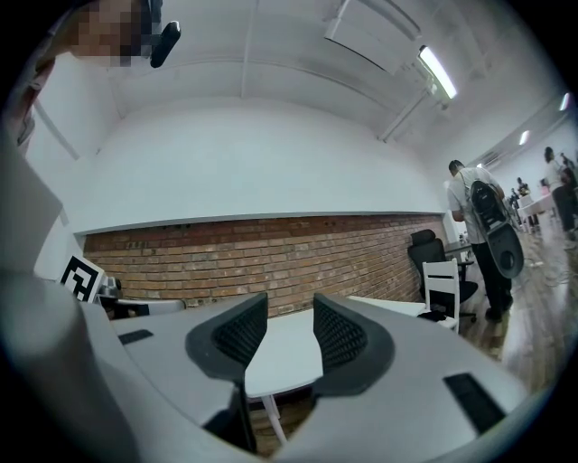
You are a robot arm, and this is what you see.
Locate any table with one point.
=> (282, 352)
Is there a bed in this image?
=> Nope.
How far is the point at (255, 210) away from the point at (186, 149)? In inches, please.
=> About 32 in.
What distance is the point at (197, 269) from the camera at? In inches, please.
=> About 30 in.
